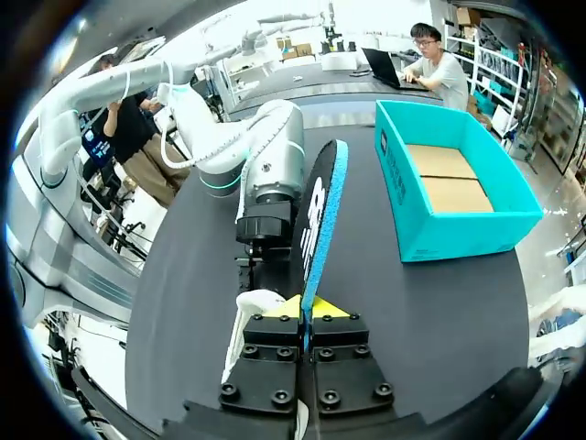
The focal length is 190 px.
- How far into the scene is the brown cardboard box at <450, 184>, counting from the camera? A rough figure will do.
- about 371 millimeters
